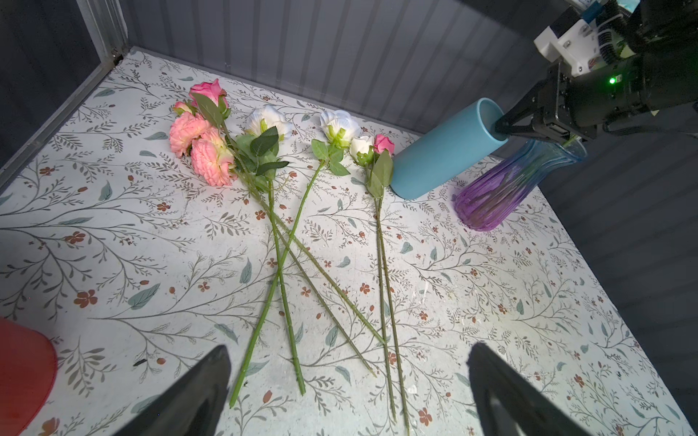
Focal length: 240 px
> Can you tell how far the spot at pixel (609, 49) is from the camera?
10.9 in
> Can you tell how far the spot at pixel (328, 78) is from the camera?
23.9 in
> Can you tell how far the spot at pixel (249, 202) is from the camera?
15.5 in
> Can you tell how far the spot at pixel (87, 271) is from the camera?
10.8 in
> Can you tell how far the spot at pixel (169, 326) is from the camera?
10.8 in
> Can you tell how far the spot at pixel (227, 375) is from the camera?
3.7 in
